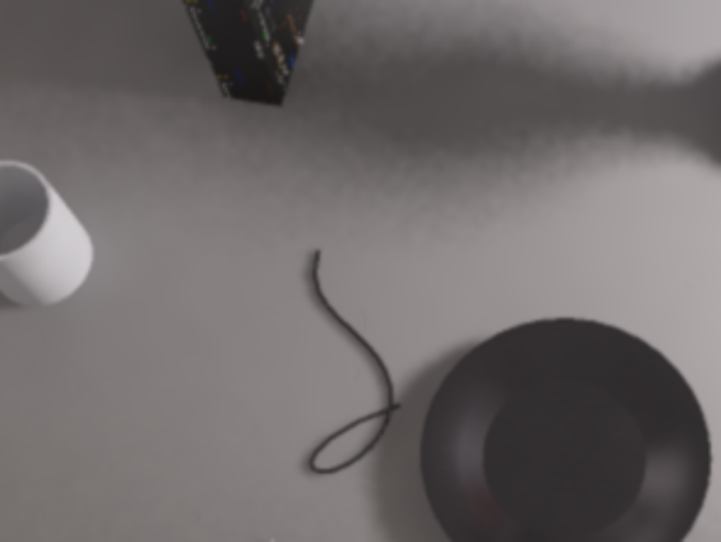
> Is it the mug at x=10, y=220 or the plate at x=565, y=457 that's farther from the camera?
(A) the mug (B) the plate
(A)
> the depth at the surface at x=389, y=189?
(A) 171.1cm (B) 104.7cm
(B)
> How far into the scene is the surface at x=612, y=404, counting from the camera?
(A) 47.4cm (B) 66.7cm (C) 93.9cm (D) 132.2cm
(C)
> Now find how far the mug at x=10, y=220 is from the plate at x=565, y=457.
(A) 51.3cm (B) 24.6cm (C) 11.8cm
(A)
